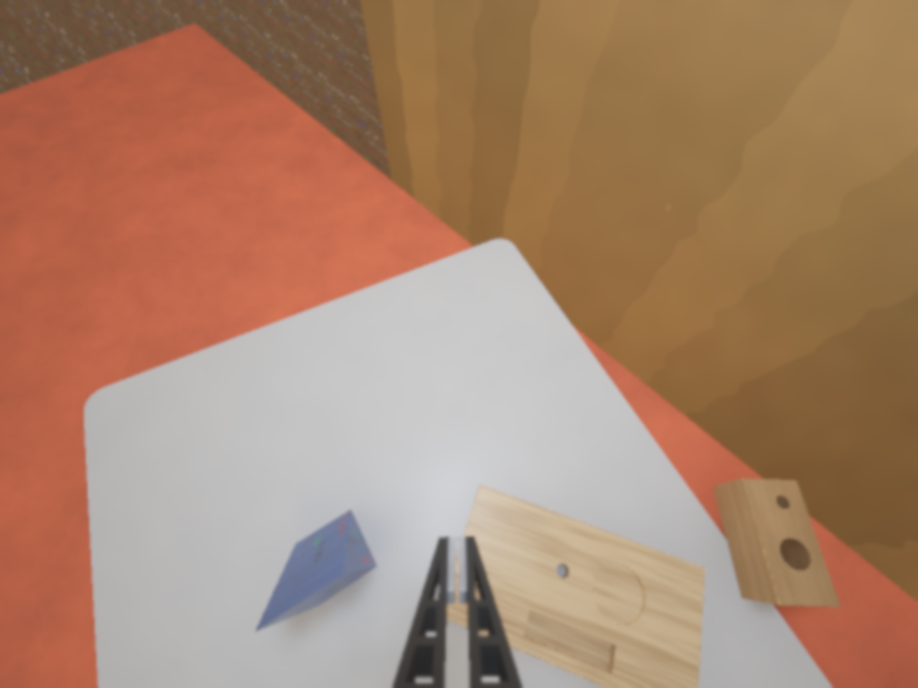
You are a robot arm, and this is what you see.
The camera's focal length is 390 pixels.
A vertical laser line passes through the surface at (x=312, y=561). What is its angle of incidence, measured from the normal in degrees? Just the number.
65
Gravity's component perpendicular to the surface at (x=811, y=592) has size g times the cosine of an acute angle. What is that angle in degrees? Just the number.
0
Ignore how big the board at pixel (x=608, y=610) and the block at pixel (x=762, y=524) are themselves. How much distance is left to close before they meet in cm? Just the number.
2.8
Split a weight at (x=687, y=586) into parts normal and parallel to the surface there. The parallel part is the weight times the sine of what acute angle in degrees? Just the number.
0
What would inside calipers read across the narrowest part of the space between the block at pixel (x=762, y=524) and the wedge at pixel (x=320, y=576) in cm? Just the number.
26.3
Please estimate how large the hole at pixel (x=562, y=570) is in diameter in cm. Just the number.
0.9
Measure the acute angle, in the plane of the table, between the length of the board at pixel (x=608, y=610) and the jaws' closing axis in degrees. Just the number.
20
